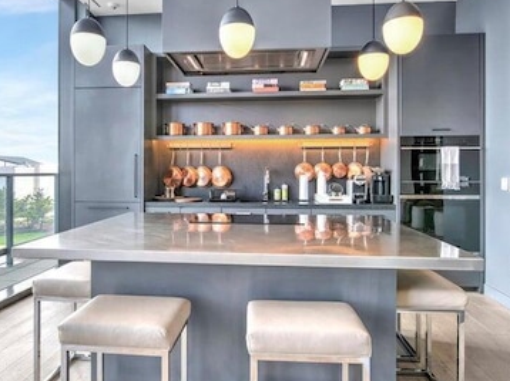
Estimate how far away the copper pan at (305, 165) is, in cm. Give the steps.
Opposite edges: (305, 149), (305, 177)
Physical span ≈ 31.4 cm
Apparent span = 177 - 149 = 28 px
Focal length ≈ 420 px
Depth = focal length × physical span / apparent span = 420 × 31.4 / 28 = 471.0 cm
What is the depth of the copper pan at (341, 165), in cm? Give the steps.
Opposite edges: (339, 148), (342, 178)
Physical span ≈ 33.7 cm
Apparent span = √((342 - 339)² + (178 - 148)²) = 30 px
Depth = focal length × physical span / apparent span = 420 × 33.7 / 30 = 471.8 cm
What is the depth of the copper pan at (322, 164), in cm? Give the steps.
Opposite edges: (320, 149), (331, 177)
Physical span ≈ 32.7 cm
Apparent span = √((331 - 320)² + (177 - 149)²) = 30 px
Depth = focal length × physical span / apparent span = 420 × 32.7 / 30 = 457.8 cm
